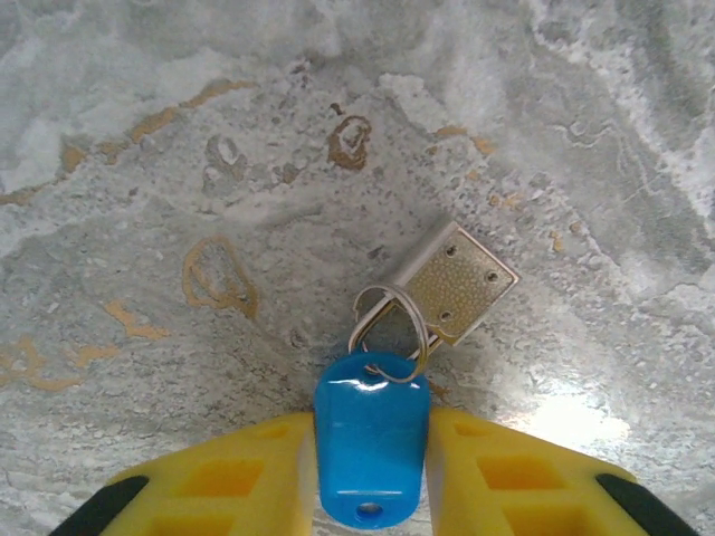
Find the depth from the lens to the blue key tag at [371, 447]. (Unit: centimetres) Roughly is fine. 9 centimetres
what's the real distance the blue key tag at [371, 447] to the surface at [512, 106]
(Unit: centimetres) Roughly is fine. 7 centimetres
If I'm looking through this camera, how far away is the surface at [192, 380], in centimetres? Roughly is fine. 9 centimetres
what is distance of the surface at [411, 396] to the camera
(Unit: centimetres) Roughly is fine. 8 centimetres
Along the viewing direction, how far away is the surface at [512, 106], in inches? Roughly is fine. 3 inches
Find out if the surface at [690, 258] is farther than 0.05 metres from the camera yes
